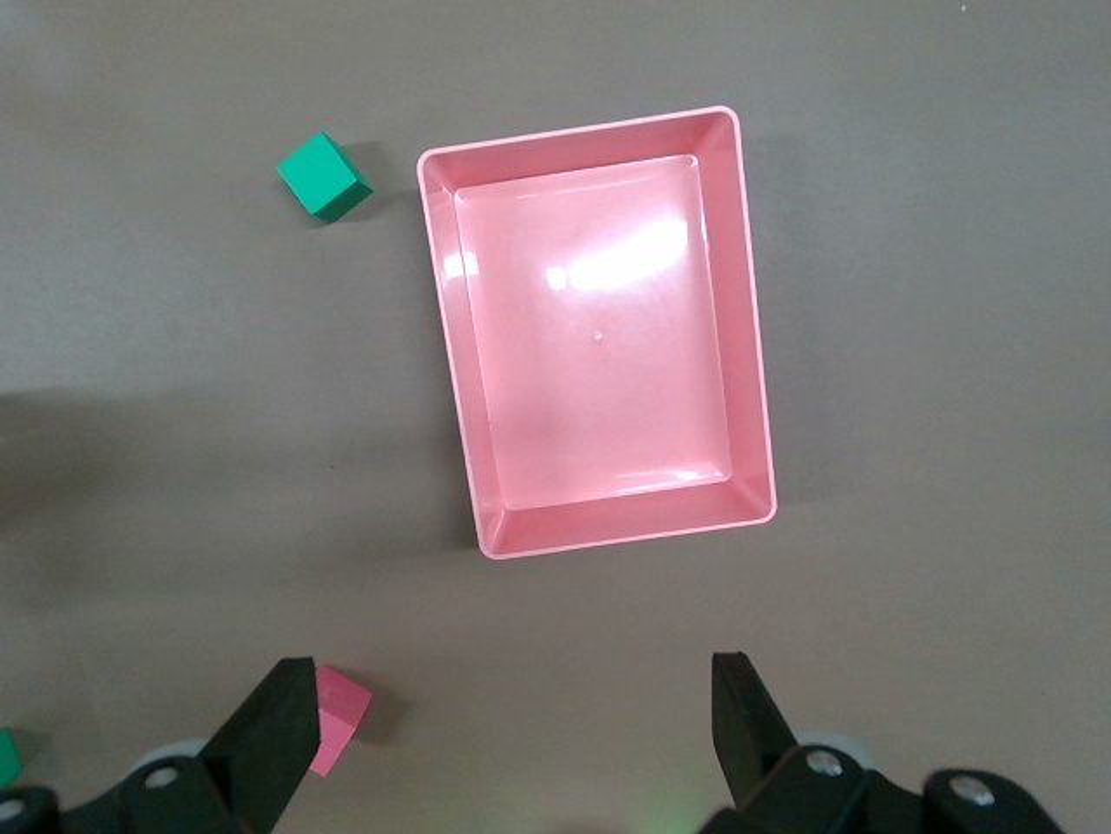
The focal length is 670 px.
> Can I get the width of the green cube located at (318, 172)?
Approximately 2.0 in.
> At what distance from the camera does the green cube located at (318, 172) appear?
Approximately 21.4 in.
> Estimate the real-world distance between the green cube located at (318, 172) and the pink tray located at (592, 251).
Approximately 9.3 in.
